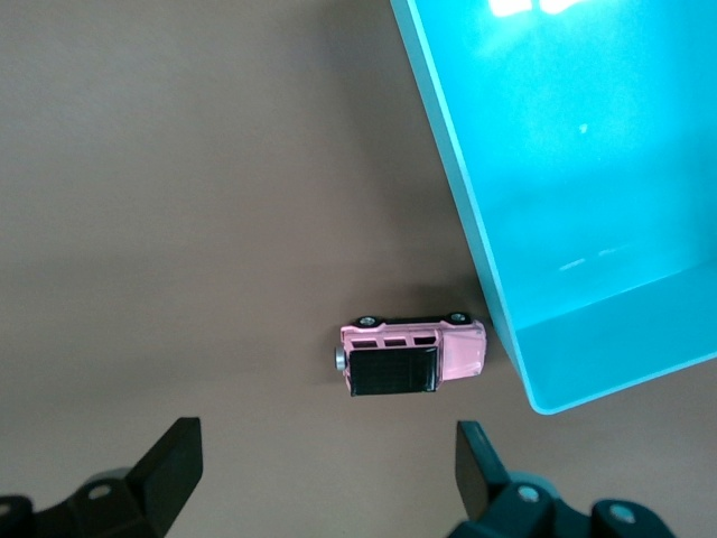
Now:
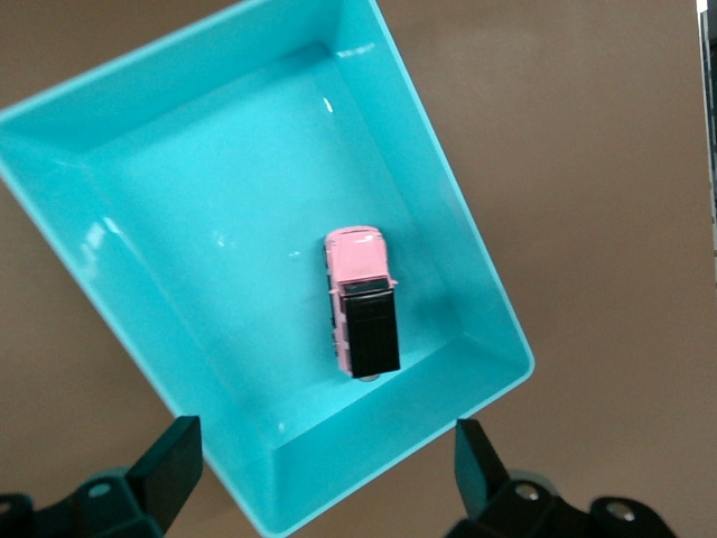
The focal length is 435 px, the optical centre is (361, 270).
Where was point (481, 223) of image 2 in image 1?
out of view
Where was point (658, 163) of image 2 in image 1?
out of view
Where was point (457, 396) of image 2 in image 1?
out of view
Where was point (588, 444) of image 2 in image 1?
out of view
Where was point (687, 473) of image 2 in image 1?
out of view
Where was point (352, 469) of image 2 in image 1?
[626, 363]
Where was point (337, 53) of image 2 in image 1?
out of view
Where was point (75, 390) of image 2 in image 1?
[338, 237]
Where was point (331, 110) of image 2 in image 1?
out of view
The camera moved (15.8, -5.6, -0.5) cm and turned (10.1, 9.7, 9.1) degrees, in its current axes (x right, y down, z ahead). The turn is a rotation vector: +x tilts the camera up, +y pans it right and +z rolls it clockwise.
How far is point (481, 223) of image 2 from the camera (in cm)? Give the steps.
Match in image 1: out of view, so can't triangulate
Estimated depth ~ 42.2 cm
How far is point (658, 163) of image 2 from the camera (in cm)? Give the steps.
Match in image 1: out of view, so can't triangulate
Estimated depth ~ 46.1 cm
